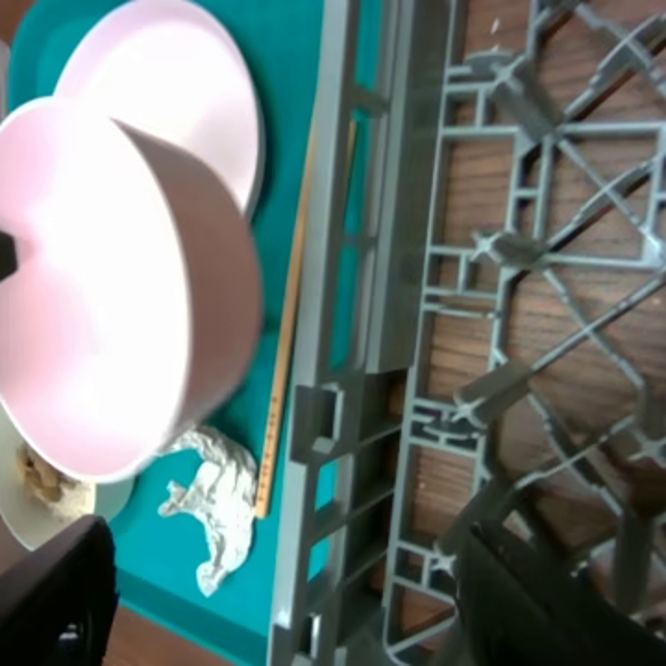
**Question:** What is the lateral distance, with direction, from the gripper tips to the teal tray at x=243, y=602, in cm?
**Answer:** 2.7 to the left

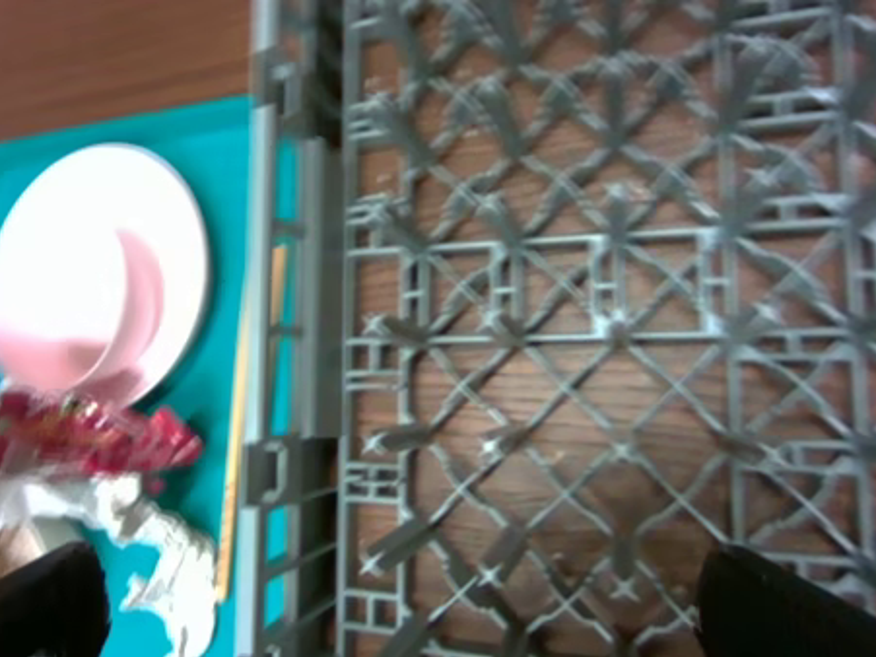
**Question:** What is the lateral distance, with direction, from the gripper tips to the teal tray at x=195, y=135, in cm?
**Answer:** 14.6 to the left

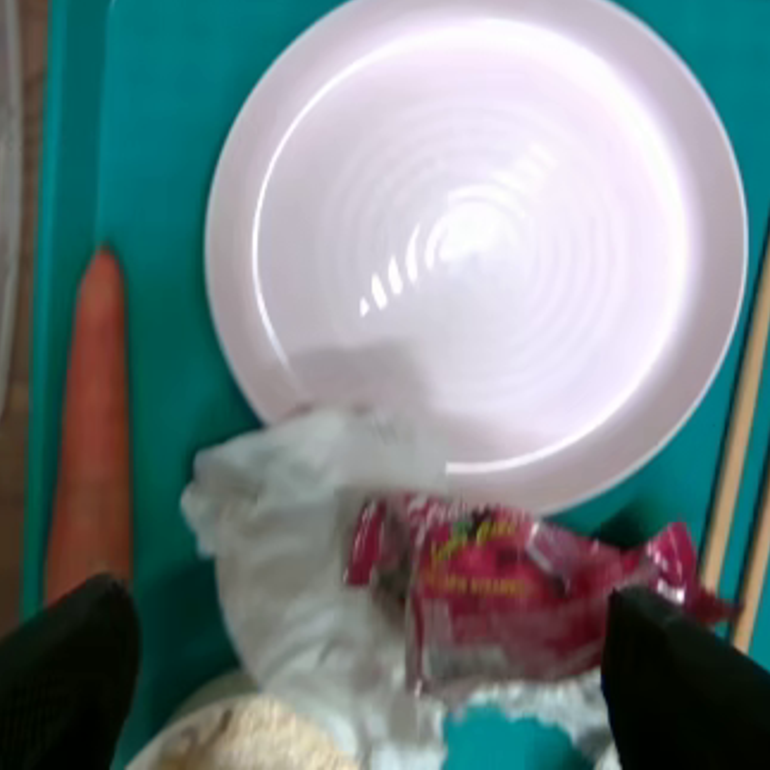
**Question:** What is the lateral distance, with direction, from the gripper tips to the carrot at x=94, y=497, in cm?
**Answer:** 9.1 to the left

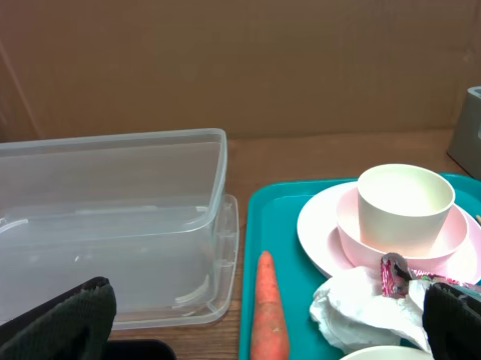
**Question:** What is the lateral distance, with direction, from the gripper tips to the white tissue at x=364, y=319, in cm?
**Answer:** 6.2 to the right

